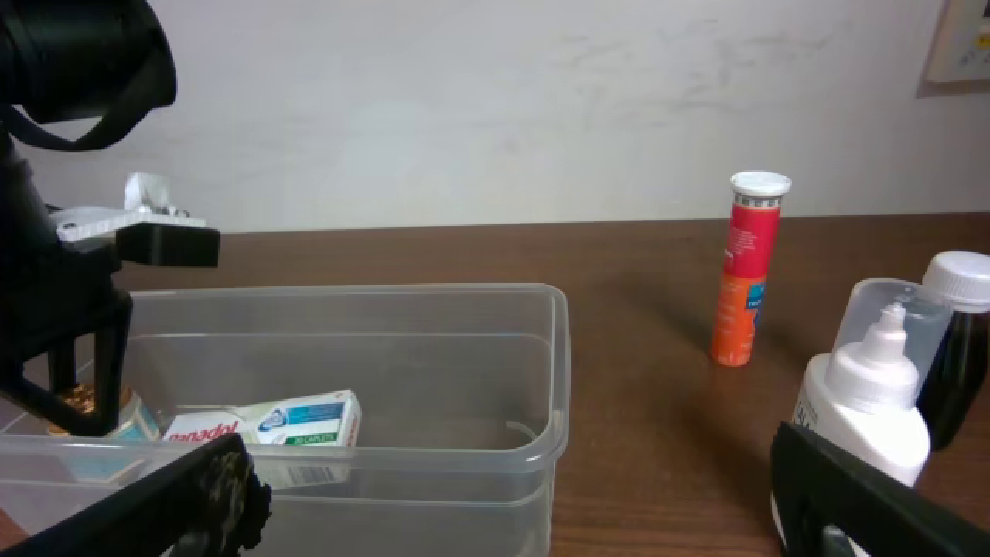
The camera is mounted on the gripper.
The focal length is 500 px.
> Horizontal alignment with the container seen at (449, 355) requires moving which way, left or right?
Left
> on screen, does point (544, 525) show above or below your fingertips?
Below
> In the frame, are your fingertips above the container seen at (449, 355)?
No
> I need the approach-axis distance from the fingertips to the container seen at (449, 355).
198 millimetres
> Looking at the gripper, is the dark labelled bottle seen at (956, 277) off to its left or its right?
Right
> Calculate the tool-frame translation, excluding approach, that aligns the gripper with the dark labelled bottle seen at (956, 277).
Right: 228 millimetres; down: 31 millimetres
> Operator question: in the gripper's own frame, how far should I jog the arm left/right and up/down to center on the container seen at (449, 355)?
Left: 27 millimetres; down: 107 millimetres
